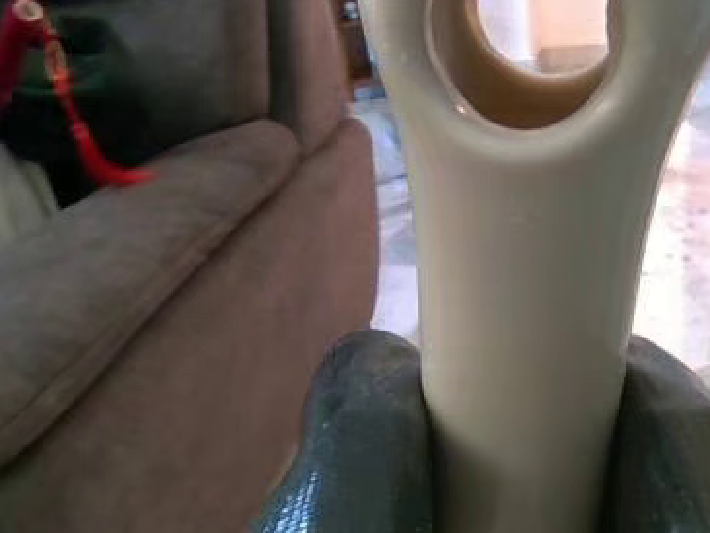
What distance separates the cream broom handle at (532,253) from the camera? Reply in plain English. 6.5 cm, roughly.
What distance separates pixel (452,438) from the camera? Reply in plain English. 7.9 cm, roughly.
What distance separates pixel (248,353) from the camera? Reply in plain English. 99.6 cm, roughly.
